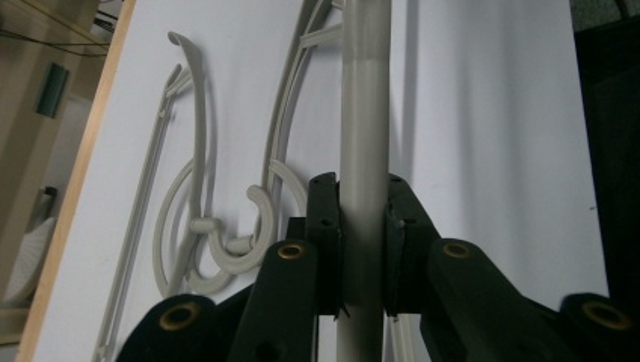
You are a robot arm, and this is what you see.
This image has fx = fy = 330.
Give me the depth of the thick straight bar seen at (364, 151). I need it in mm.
Roughly 87 mm from the viewpoint.
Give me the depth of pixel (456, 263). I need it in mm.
Roughly 67 mm from the viewpoint.
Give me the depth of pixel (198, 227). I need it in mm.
Roughly 252 mm from the viewpoint.
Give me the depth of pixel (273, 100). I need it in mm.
Roughly 276 mm from the viewpoint.
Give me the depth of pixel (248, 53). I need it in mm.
Roughly 310 mm from the viewpoint.
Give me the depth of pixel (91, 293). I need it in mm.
Roughly 334 mm from the viewpoint.
